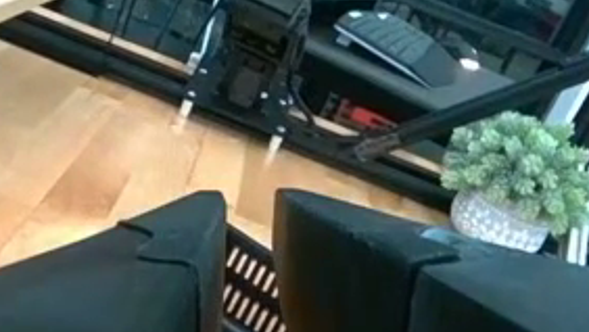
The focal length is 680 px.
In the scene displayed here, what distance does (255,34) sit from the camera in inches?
29.18

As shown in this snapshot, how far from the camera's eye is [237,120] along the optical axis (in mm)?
765

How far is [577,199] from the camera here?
27.80 inches

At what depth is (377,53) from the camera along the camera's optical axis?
1.104 meters

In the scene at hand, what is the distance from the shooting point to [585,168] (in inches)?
29.45

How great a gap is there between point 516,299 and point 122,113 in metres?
0.652

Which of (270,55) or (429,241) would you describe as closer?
(429,241)

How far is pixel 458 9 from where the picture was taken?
3.516 meters

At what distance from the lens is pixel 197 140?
698 millimetres

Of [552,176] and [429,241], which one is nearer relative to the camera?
[429,241]

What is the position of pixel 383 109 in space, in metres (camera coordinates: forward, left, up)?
(1.087, -0.134, 0.090)

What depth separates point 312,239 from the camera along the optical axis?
0.090 m

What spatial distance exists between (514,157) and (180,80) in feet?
1.219

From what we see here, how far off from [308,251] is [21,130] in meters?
0.514

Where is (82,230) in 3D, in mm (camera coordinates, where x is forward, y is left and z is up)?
(458, 147, -45)

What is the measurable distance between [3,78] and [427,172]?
0.498 meters

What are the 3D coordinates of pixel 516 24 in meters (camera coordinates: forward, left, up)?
(3.568, -1.102, 0.723)

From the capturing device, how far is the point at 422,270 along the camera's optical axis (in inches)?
2.58

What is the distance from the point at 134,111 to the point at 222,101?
0.116 m

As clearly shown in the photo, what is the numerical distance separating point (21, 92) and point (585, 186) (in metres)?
0.557
